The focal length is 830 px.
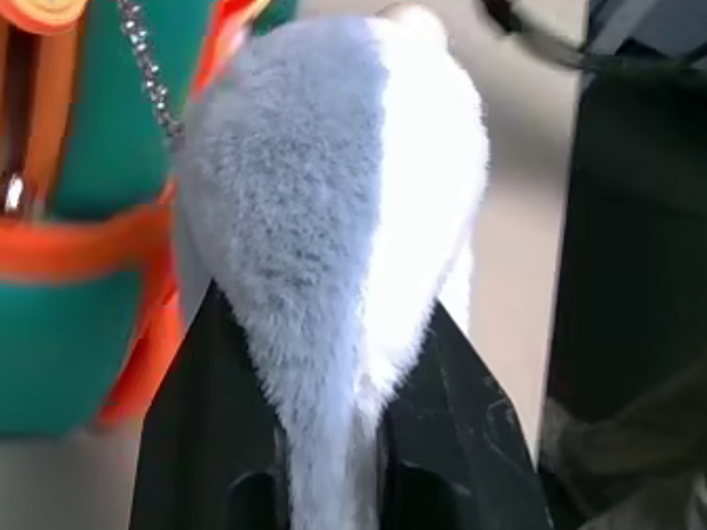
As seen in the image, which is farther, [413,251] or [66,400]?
[66,400]

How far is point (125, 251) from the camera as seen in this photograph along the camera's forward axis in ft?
0.57

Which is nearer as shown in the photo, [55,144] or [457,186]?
[457,186]

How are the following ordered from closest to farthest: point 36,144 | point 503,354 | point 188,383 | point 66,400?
point 188,383, point 36,144, point 66,400, point 503,354

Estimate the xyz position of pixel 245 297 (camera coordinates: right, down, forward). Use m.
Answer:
(-0.012, 0.004, 0.094)

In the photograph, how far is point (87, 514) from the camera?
22.2 cm

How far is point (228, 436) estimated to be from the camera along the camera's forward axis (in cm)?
8.2

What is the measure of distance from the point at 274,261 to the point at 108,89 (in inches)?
2.76

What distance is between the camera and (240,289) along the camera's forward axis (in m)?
0.10

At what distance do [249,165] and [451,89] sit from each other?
30mm

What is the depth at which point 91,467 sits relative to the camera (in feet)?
0.76

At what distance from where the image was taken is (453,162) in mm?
106

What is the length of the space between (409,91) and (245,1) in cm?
11.9

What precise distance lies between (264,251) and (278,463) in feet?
0.08

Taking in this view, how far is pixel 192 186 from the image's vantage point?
0.10 metres

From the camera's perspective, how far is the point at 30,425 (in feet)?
0.71

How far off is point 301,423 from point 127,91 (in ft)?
0.28

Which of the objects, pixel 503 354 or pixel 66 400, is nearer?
pixel 66 400

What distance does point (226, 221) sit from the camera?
0.319 feet

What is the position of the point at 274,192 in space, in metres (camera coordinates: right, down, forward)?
(-0.009, -0.008, 0.096)

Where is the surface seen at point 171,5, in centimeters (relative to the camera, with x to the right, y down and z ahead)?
(-3.1, -4.5, 13.8)

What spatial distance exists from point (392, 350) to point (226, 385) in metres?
0.02

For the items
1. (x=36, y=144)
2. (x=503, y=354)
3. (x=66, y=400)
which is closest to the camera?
(x=36, y=144)
